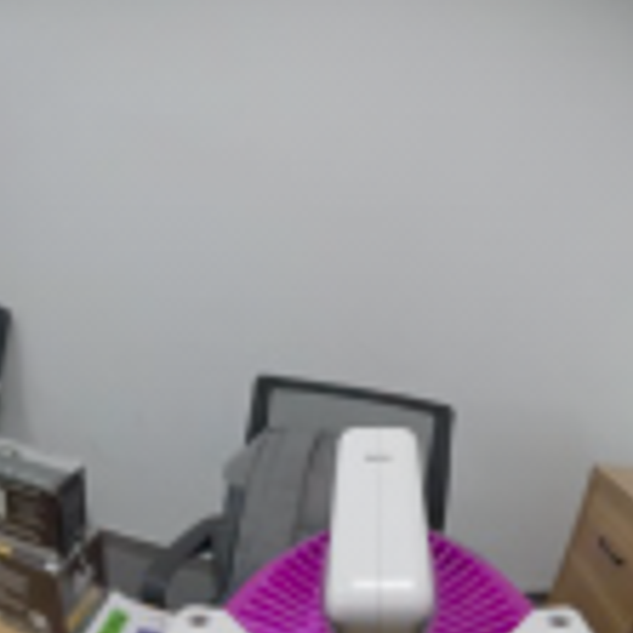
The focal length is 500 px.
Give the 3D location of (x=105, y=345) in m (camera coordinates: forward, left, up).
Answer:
(1.502, 0.682, -0.083)

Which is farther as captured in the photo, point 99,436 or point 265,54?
point 99,436

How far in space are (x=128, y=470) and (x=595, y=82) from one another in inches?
80.73

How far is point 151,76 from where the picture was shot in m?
1.421

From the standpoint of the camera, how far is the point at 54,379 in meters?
1.519

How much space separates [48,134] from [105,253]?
503mm

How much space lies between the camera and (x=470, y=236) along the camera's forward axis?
1.435 metres

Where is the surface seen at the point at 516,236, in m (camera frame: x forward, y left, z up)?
(1.429, -0.603, 0.251)

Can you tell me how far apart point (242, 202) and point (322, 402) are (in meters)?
0.726

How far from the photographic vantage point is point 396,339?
57.86 inches

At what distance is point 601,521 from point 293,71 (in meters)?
1.515

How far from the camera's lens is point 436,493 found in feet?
3.011

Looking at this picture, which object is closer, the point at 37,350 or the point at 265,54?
the point at 265,54

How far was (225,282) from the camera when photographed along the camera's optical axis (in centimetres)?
147.3

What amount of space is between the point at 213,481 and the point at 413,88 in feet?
4.528

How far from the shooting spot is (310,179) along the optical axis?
143.8 centimetres

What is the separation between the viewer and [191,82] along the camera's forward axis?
142.0cm

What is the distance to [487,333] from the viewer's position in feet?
4.782

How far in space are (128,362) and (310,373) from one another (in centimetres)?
58.4

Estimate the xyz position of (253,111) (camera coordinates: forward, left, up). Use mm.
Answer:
(1423, 204, 622)

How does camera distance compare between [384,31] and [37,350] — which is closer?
[384,31]
